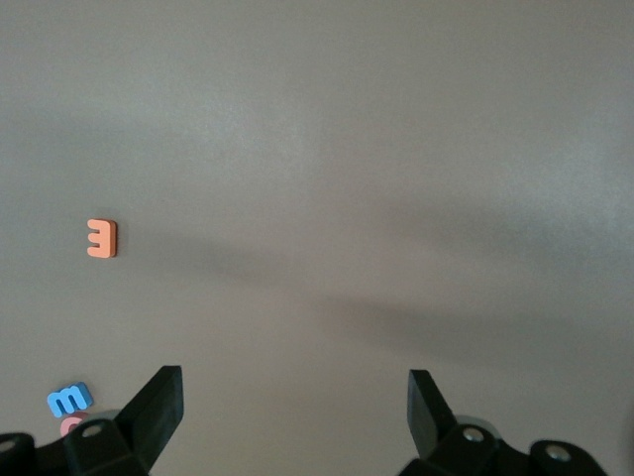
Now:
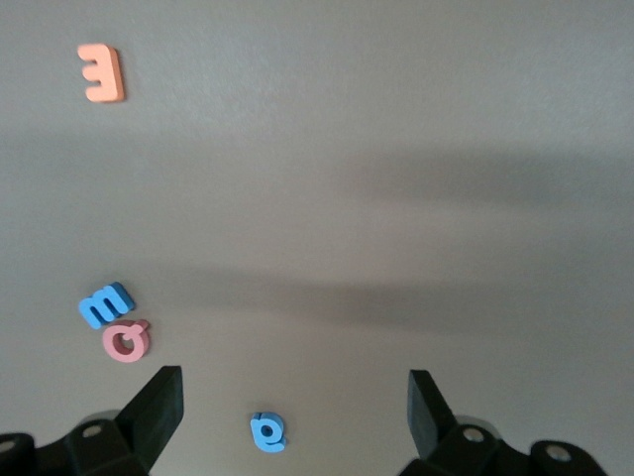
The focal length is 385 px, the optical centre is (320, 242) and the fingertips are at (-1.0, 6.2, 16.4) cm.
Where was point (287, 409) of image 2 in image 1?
out of view
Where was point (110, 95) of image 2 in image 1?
[104, 253]
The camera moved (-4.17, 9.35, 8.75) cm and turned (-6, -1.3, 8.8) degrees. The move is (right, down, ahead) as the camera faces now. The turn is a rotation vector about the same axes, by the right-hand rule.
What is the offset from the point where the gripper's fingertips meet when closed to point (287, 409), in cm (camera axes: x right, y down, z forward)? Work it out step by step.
Same point in image 1: out of view, so can't triangulate
Depth ≈ 29.8 cm
Right of the camera = (x - centre x) * depth / focal length = (287 - 320) * 29.8 / 385 = -2.6 cm
Down from the camera = (y - centre y) * depth / focal length = (409 - 242) * 29.8 / 385 = 12.9 cm
From the fingertips = (right, down, depth) - fingertips = (-2.6, 12.9, 29.8) - (-1.0, 6.2, 16.4) = (-1.6, 6.7, 13.4) cm
Would the fingertips close on that exact spot? no
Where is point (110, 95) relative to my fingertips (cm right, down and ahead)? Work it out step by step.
Same point in image 1: (104, 253)
Lens distortion: small
With the camera's turn undone = (104, 253) rotated by (6, 1.3, -8.8) degrees = (117, 245)
Parallax in y = 245 - 95 = 150 px
Pixels from centre = 245 - 242 = 3 px
Depth = (focal length * move down - pixels from centre * move ahead) / parallax = (385 * 9.35 - 3 * 8.75) / 150 = (3599.75 - 26.25) / 150 = 3573.5 / 150 = 23.8 cm
Right of the camera ≈ -13.1 cm
Down from the camera ≈ -9.2 cm
From the fingertips = (right, down, depth) - fingertips = (-13.1, -9.2, 23.8) - (-1.0, 6.2, 16.4) = (-12.1, -15.4, 7.4) cm
Would the fingertips close on that exact spot? no
